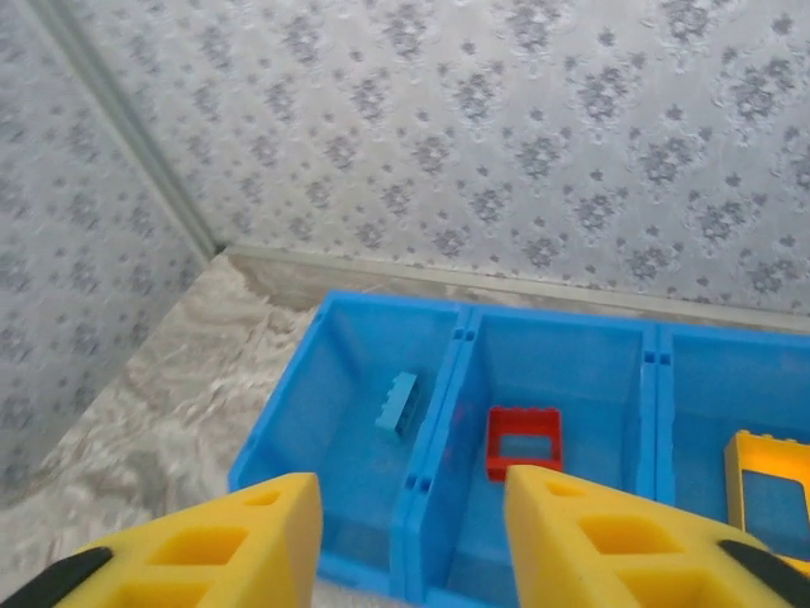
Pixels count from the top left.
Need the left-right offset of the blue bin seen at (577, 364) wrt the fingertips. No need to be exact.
Right by 154 millimetres
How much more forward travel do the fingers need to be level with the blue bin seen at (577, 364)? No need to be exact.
310 millimetres
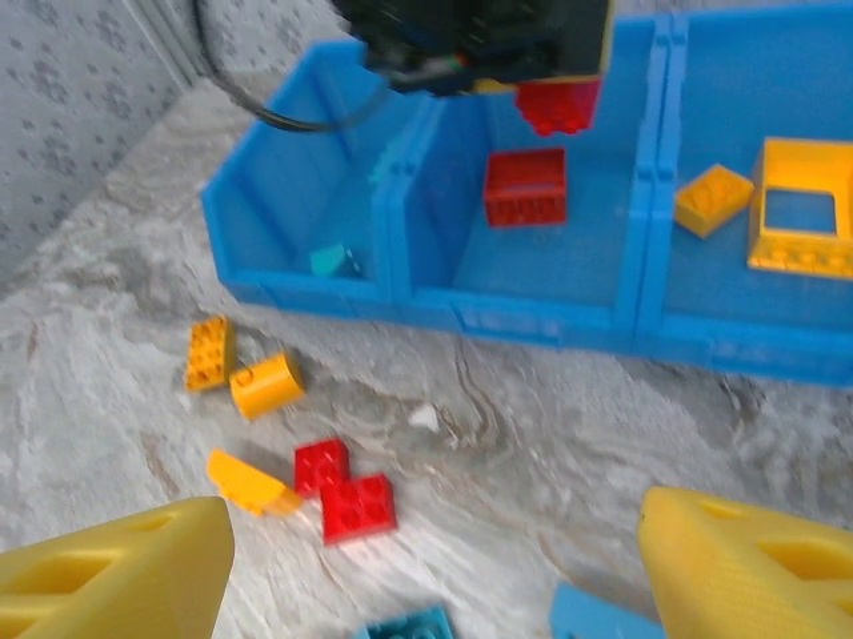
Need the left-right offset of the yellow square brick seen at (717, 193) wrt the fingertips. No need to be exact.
Right by 213 millimetres
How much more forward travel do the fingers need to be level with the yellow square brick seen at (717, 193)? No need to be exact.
313 millimetres
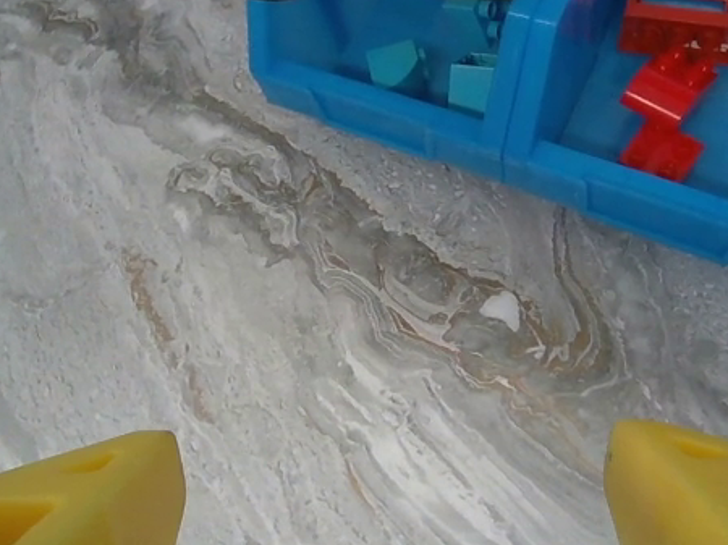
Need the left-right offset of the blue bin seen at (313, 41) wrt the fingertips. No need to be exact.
Left by 44 millimetres
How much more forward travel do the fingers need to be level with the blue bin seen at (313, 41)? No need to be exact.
322 millimetres
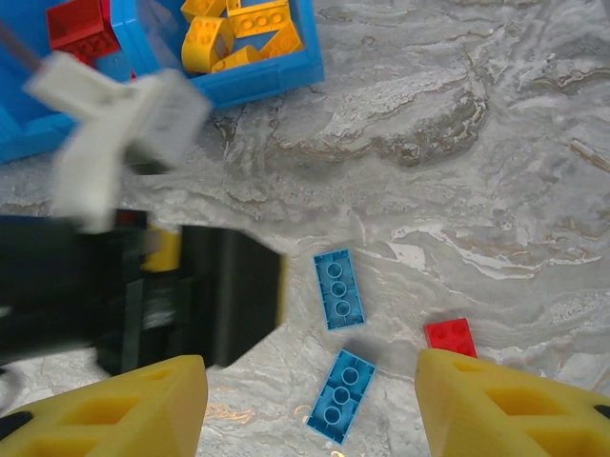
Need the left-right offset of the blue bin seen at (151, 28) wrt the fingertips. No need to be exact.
Left by 135 millimetres
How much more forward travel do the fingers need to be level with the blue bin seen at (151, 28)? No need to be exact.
296 millimetres
